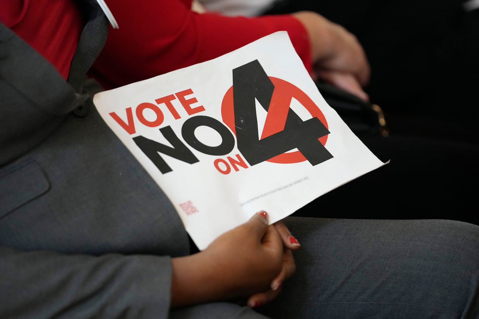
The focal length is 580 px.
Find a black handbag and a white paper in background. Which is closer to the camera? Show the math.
Black handbag: pixel (355, 111), depth ≈ 89.0 cm
White paper in background: pixel (220, 170), depth ≈ 60.7 cm
Comparison: 60.7 < 89.0
Closer to the camera: white paper in background
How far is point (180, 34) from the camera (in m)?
0.757
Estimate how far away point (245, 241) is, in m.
0.569
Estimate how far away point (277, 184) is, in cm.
61.2
